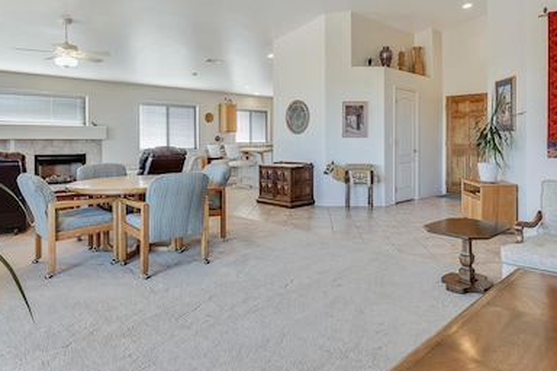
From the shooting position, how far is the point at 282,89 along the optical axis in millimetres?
7142

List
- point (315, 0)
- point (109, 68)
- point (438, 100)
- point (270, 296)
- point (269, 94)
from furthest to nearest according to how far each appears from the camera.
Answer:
point (269, 94) > point (109, 68) > point (438, 100) > point (315, 0) > point (270, 296)

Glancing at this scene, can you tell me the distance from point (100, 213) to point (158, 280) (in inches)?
35.7

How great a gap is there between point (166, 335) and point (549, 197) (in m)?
2.81

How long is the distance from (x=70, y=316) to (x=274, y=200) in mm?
4180

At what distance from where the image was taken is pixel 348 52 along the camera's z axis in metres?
6.20

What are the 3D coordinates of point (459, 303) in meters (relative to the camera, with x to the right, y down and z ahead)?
(1.26, 0.81, 2.76)

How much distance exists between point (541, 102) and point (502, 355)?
3.46 meters

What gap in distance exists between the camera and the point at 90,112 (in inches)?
409

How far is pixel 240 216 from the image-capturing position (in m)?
6.05

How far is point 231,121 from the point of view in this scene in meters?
12.5

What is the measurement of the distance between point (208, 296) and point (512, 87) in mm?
3755

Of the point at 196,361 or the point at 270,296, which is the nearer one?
the point at 196,361

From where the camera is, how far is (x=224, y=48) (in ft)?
25.1

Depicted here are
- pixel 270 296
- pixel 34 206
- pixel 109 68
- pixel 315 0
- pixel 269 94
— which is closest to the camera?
pixel 270 296

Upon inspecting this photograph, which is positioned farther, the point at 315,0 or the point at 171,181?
the point at 315,0

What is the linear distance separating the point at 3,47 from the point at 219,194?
531cm

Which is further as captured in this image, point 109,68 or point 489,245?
point 109,68

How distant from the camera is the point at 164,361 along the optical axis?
2.30 m

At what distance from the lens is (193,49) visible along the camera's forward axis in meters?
7.64

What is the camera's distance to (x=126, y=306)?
3.01 m

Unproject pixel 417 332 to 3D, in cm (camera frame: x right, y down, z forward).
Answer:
(84, 87, 243)

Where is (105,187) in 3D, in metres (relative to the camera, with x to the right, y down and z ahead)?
(-1.48, -0.01, 3.76)
